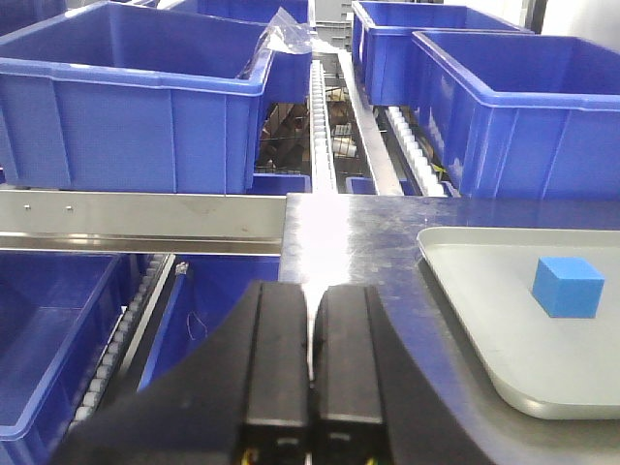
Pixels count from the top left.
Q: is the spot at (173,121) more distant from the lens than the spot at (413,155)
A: No.
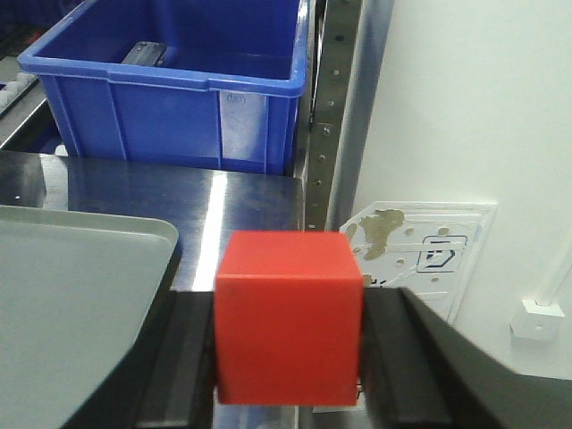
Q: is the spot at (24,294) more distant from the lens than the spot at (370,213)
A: No.
